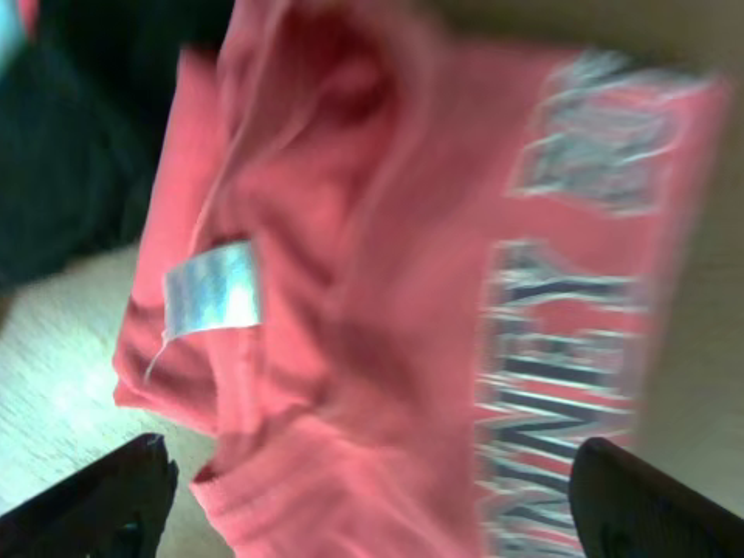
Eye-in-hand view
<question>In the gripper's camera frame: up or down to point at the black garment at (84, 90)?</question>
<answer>up</answer>
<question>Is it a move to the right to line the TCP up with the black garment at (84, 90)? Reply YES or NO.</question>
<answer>NO</answer>
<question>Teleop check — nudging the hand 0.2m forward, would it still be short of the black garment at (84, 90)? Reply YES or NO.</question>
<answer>NO</answer>
